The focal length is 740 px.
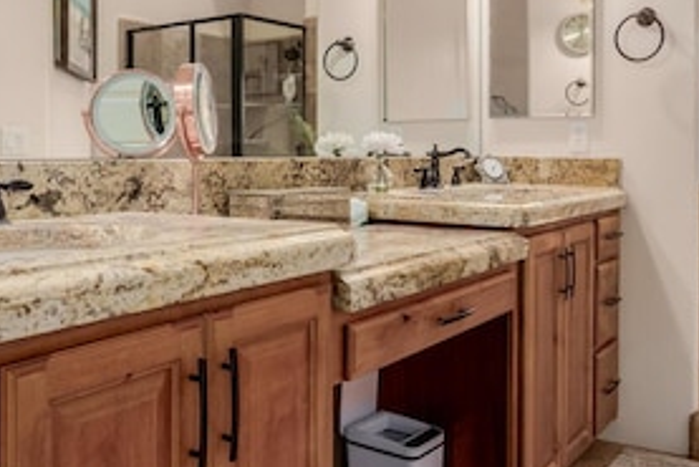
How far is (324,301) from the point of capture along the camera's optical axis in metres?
1.26

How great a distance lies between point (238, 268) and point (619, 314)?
206cm

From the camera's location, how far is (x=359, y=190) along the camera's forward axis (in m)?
2.43

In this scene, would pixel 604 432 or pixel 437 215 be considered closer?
pixel 437 215

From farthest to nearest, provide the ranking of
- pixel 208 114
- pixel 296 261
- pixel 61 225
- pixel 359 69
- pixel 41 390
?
1. pixel 359 69
2. pixel 208 114
3. pixel 61 225
4. pixel 296 261
5. pixel 41 390

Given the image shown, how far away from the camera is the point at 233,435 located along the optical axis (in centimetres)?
110

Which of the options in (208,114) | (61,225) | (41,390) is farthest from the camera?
(208,114)

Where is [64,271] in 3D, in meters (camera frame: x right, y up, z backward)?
(-0.32, -0.04, -0.86)

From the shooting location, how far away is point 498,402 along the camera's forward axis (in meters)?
2.02

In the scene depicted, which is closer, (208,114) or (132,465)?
(132,465)

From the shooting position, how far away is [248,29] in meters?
1.97

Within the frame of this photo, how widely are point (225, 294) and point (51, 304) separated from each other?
0.91 ft

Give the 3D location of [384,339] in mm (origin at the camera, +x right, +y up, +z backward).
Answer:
(70, -196, -1438)

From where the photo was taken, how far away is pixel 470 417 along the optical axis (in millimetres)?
2076

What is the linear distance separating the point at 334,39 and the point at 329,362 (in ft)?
4.46

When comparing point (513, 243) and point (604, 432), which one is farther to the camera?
point (604, 432)

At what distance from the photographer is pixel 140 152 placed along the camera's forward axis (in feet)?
5.34

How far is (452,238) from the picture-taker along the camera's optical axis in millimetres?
1823

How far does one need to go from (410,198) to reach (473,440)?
69cm

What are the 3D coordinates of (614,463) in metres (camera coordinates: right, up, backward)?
(0.92, -0.78, -2.62)

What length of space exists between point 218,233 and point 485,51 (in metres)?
2.08

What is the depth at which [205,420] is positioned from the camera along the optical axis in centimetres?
106

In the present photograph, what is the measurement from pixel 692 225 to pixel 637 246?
206 mm
